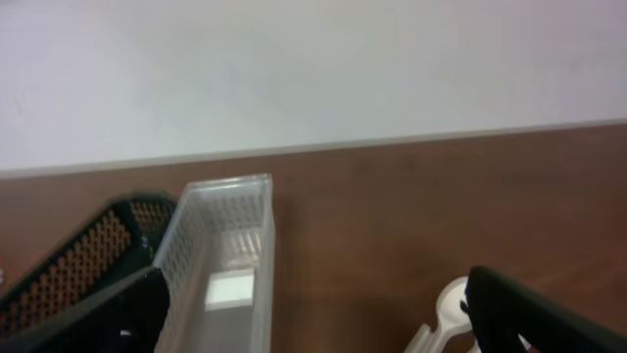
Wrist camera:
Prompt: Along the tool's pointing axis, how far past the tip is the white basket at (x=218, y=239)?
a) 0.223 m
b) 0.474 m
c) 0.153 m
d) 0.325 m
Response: d

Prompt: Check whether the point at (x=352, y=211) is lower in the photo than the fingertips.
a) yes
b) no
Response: b

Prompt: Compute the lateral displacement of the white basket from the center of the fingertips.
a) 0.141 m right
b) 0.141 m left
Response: b

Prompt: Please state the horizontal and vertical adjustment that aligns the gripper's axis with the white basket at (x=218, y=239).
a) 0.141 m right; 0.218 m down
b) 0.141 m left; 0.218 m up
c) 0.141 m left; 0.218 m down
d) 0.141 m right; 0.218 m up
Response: c

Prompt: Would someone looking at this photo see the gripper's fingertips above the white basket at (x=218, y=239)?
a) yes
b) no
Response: b

